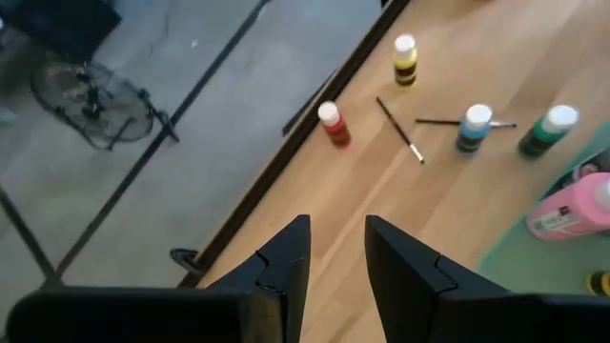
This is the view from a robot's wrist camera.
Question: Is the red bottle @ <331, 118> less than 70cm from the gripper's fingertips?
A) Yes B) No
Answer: A

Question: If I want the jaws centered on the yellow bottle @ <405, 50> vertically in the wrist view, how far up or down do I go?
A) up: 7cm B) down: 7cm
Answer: A

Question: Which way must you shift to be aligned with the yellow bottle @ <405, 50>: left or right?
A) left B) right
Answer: B

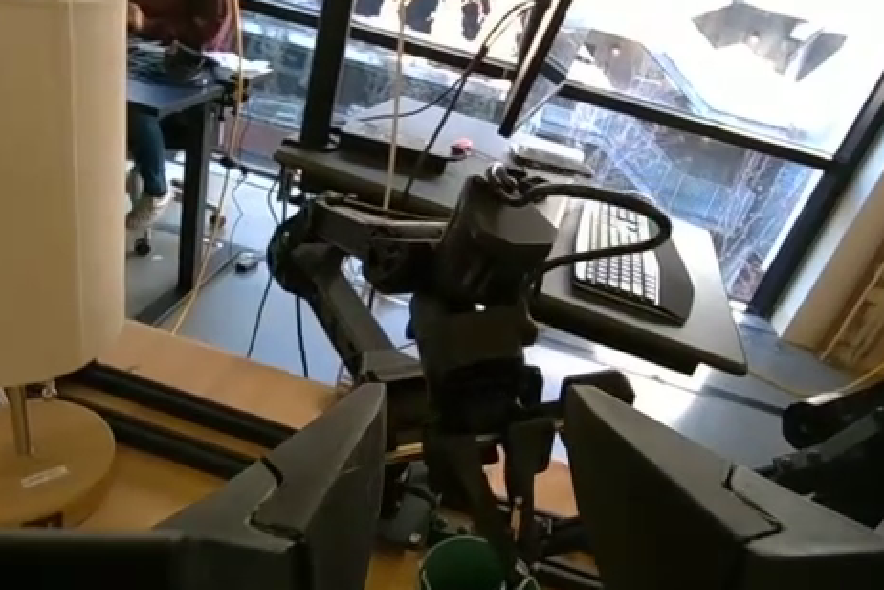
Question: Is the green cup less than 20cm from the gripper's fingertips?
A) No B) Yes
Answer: A

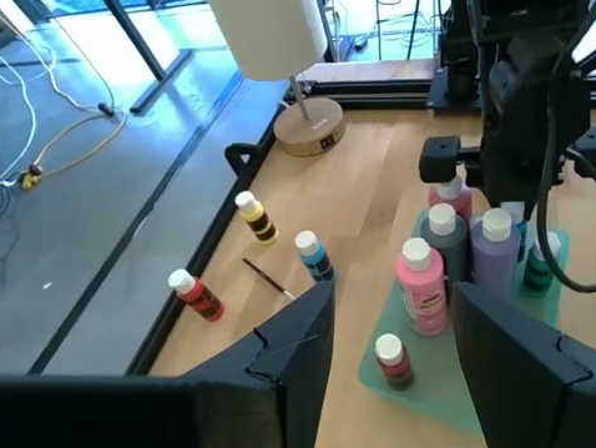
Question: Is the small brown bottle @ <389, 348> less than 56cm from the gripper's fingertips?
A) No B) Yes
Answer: B

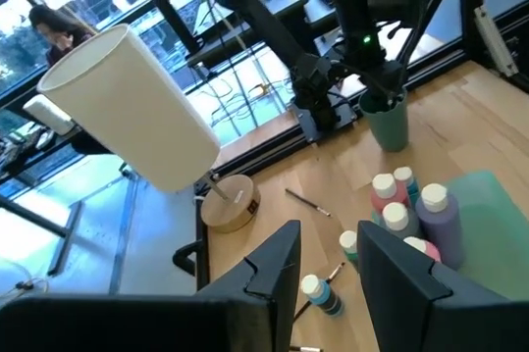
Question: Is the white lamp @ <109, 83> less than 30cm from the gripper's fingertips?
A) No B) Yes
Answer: A

